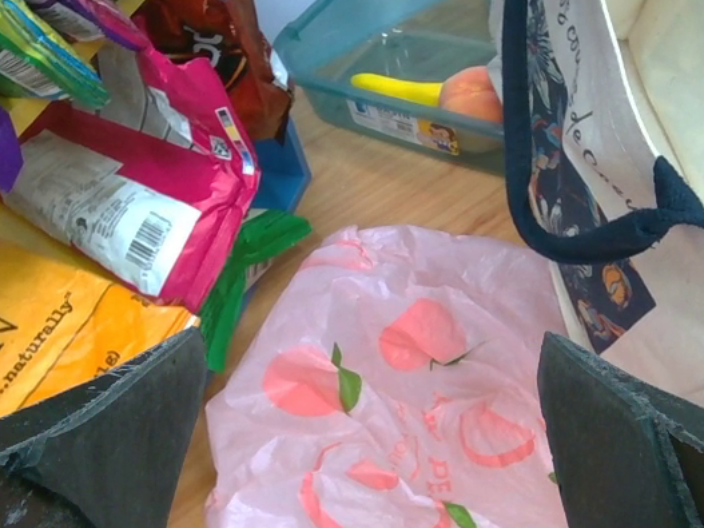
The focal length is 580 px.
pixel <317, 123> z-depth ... 680 millimetres
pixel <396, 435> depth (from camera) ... 330 millimetres
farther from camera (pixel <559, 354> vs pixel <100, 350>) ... pixel <100, 350>
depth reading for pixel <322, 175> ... 623 millimetres
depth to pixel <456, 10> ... 740 millimetres
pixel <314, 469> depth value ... 295 millimetres
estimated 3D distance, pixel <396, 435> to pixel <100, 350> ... 170 millimetres
